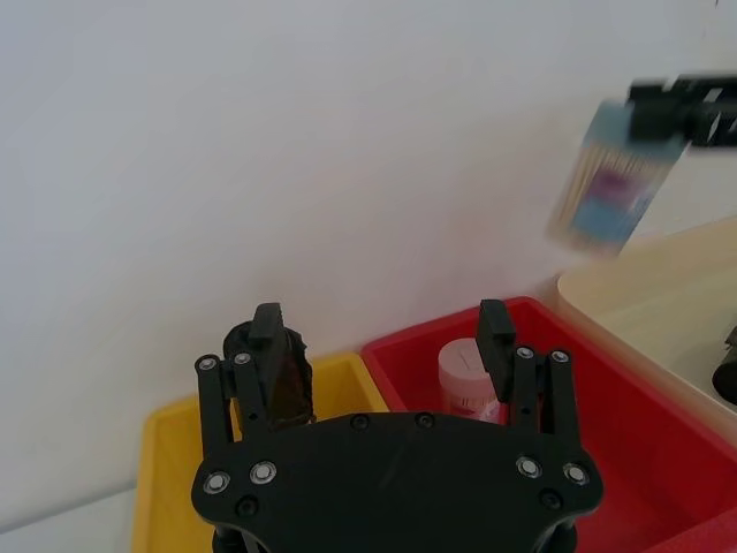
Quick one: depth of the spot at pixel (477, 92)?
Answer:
The depth is 37 cm.
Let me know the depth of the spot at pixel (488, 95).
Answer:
The depth is 37 cm.
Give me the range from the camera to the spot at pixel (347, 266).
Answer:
Roughly 39 cm.
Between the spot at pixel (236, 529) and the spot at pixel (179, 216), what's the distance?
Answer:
It comes to 27 cm.
